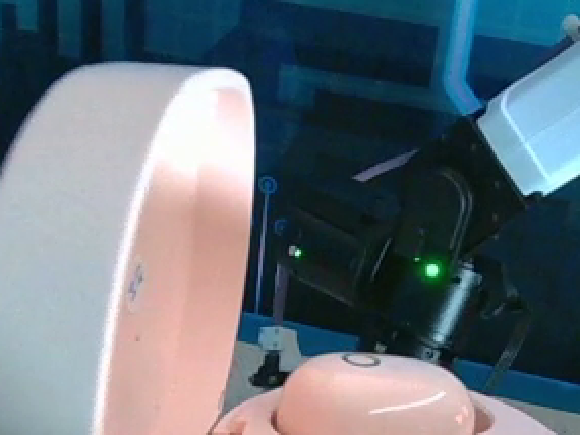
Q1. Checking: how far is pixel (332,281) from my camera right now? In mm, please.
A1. 470

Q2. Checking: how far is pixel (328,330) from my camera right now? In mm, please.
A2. 778

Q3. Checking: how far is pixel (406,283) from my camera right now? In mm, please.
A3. 442

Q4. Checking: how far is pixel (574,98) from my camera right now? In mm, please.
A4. 367

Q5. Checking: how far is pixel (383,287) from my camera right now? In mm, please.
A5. 461

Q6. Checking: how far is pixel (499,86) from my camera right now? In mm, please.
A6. 656

